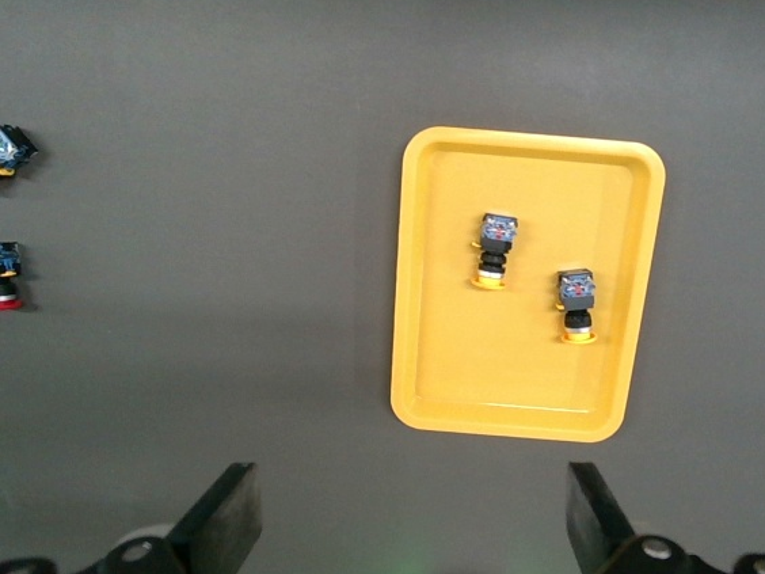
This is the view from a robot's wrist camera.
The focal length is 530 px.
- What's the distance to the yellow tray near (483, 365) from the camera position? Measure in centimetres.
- Maybe 61 cm.
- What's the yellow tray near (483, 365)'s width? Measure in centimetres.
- It's about 26 cm across.
